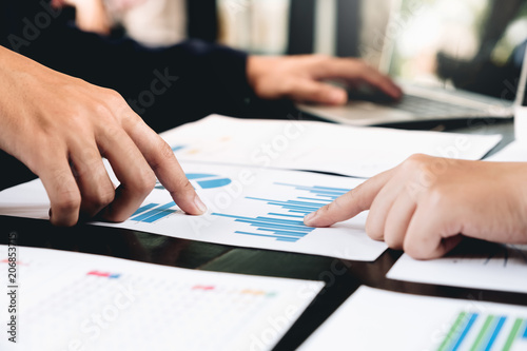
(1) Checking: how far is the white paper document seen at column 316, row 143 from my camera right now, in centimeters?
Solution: About 79.4 centimeters.
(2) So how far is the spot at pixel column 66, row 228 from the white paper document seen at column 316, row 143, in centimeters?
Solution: About 28.4 centimeters.
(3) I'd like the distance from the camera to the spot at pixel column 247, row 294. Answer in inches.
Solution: About 19.5 inches.
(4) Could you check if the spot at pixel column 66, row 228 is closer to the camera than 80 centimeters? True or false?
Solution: True.
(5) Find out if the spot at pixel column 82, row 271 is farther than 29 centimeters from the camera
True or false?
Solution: True.
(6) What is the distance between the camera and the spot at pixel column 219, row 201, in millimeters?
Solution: About 636 millimeters.
